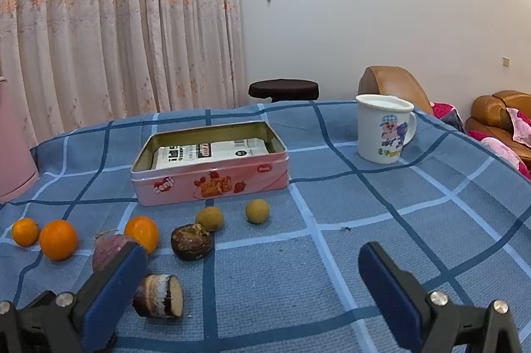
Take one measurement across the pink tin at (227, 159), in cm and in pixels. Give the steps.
True size ~ 19.3 cm
Opposite edges: (130, 173), (286, 152)
Size in the image = sqrt((286 - 130)**2 + (173 - 152)**2) = 157 px
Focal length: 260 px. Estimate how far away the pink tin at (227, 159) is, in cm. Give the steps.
Distance from the camera = focal length * true size / size in the image = 260 * 19.3 / 157 = 32.0 cm
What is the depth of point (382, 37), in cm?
197.6
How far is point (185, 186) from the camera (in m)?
0.31
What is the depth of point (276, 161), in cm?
31.1
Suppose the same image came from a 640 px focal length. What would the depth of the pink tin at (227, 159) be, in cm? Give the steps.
Distance from the camera = focal length * true size / size in the image = 640 * 19.3 / 157 = 78.7 cm
